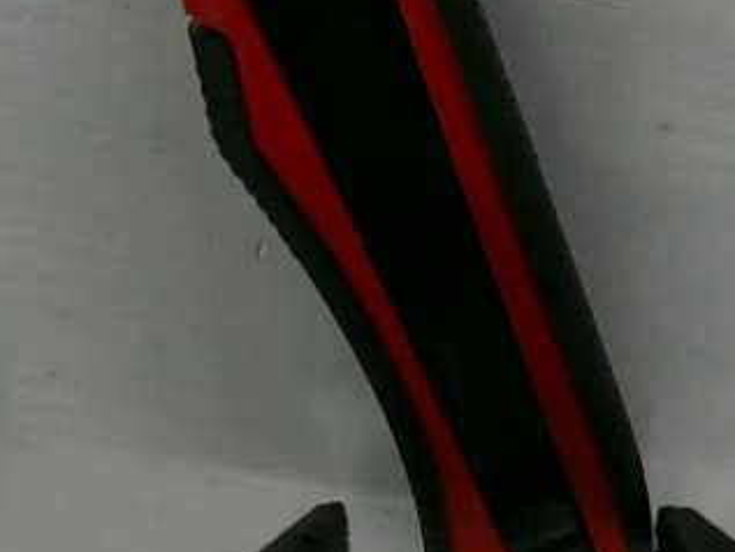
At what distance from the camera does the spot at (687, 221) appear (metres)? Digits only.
0.126
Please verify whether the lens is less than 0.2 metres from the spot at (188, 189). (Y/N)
Y
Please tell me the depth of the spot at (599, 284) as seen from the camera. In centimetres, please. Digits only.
13.2
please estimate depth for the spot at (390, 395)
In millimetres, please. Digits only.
127
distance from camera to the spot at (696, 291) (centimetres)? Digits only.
13.3
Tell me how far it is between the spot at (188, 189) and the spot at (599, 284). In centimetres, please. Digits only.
5.8
